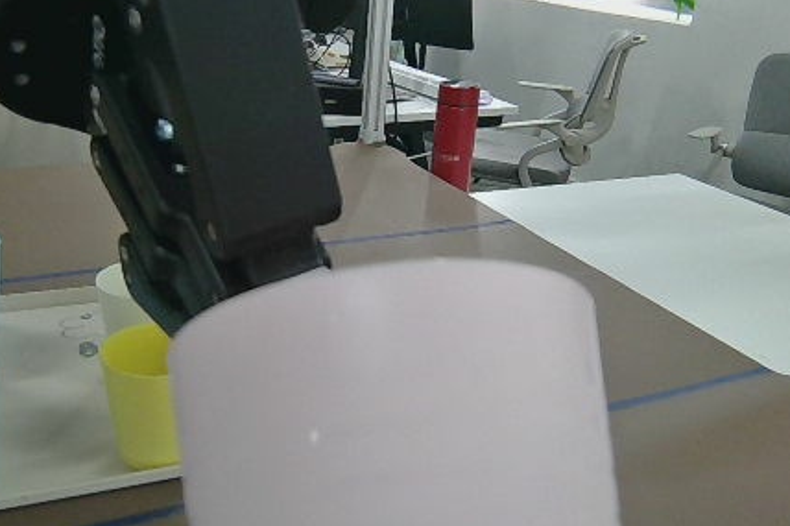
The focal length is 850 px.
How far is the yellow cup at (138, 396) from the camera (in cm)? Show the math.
Actual span ≈ 9.6 cm
Edge pixels: (132, 327), (146, 468)
Span in the image = √((146 − 132)² + (468 − 327)²) = 142 px
Depth = focal length × actual span / span in the image = 850 × 9.6 / 142 = 57.5 cm
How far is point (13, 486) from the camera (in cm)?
56.1
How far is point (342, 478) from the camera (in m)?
0.113
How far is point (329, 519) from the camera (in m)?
0.114
